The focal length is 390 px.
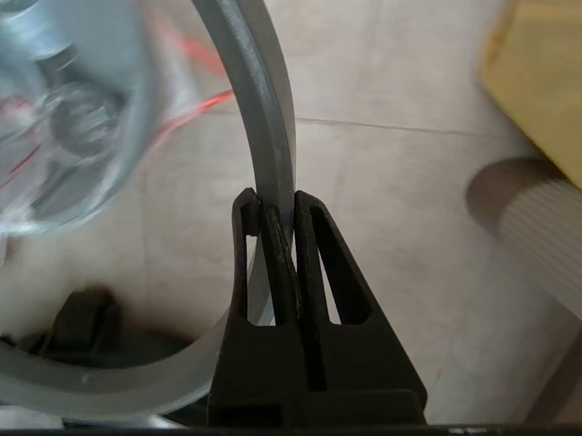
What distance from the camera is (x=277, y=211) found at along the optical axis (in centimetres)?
13.3

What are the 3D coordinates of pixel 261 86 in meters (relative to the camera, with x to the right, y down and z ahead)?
(-0.009, -0.039, 0.115)

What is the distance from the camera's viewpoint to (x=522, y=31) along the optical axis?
0.49 metres

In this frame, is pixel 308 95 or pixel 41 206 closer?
pixel 41 206

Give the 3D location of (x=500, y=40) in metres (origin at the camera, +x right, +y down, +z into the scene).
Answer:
(0.269, -0.230, 0.528)

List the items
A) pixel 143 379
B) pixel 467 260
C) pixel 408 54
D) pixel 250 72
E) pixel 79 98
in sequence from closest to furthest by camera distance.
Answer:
1. pixel 250 72
2. pixel 143 379
3. pixel 79 98
4. pixel 408 54
5. pixel 467 260

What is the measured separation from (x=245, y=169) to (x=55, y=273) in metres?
0.37

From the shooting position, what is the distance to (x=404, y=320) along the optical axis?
77.7 centimetres

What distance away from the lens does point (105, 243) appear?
615 millimetres

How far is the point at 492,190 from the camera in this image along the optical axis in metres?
0.62

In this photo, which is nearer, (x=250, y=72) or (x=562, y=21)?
(x=250, y=72)

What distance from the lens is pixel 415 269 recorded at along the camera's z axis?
2.381 feet

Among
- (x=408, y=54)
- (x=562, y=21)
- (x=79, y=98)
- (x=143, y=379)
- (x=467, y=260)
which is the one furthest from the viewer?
(x=467, y=260)

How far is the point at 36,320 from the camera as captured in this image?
670 mm

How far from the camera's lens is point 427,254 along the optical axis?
2.344 ft

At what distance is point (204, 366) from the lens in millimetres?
170

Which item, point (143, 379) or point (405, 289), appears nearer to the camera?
point (143, 379)

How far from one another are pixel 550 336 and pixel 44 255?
3.206ft

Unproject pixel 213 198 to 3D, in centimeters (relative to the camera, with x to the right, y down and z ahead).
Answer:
(-12.5, -3.1, 60.9)

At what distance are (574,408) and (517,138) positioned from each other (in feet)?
1.96

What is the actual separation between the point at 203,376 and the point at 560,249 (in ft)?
1.62

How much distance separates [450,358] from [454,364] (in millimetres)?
23

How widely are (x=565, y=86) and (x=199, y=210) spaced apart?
1.644 ft
